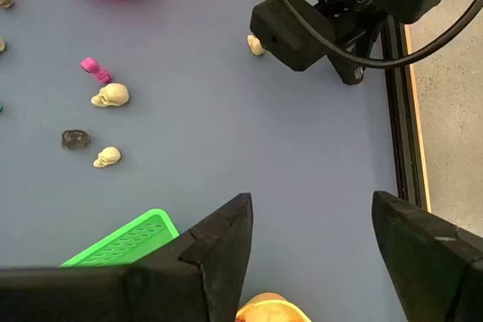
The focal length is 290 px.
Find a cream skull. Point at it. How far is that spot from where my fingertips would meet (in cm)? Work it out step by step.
Where the fingertips would meet: pixel (312, 209), depth ≈ 10.9 cm
Cream skull: pixel (113, 97), depth ≈ 27.1 cm
Ahead = object depth - fingertip depth = 27.1 - 10.9 = 16.2 cm
Right of the fingertips ≈ -17.0 cm
Down from the fingertips ≈ -7.7 cm
Distance = √(ahead² + right² + down²) = √(16.2² + (-17.0)² + (-7.7)²) = 24.7 cm
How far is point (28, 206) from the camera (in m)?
0.261
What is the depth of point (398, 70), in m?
0.320
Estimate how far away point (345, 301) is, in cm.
28.4
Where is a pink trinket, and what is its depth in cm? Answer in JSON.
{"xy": [103, 76], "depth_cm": 27.6}
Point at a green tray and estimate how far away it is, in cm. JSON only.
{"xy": [148, 232], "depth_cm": 24.8}
